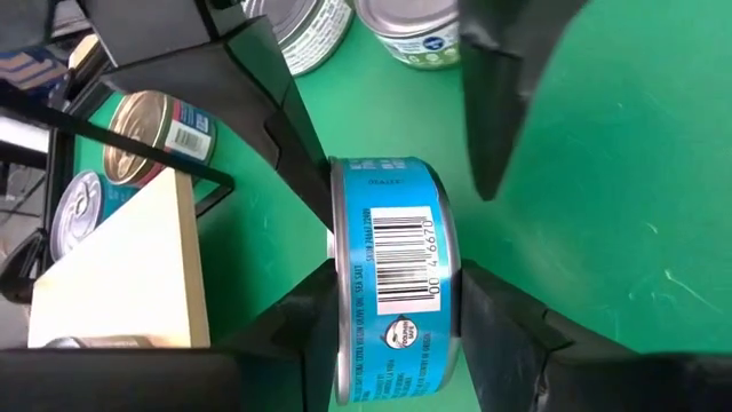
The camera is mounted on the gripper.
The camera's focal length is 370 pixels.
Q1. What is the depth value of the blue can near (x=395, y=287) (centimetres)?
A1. about 9.3 centimetres

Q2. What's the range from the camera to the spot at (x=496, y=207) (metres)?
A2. about 0.162 metres

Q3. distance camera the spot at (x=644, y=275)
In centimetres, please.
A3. about 12.9 centimetres

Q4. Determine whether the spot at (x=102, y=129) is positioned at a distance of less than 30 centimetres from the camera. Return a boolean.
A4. true

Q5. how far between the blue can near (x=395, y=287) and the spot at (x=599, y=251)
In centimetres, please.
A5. about 9.1 centimetres

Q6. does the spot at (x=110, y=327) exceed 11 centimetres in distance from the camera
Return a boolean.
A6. true

